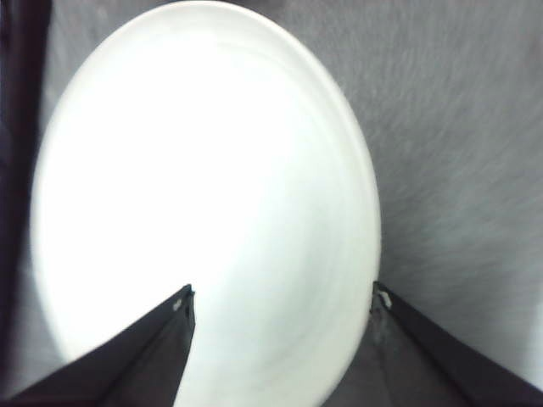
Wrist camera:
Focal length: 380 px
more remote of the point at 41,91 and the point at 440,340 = point at 41,91
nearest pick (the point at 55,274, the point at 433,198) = point at 433,198
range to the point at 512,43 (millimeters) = 140
